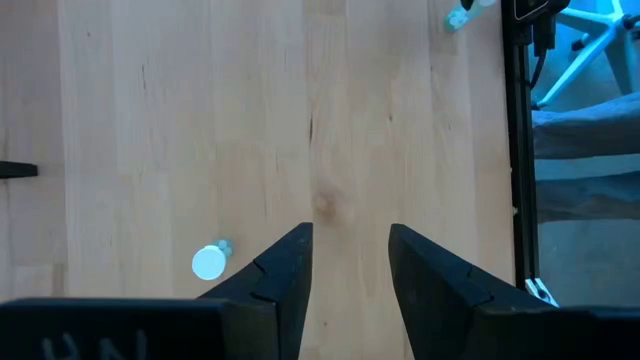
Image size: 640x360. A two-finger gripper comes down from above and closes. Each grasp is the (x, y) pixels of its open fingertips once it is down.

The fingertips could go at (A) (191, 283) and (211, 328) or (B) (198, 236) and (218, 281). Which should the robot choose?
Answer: B

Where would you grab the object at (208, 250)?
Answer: [[194, 240], [235, 271]]

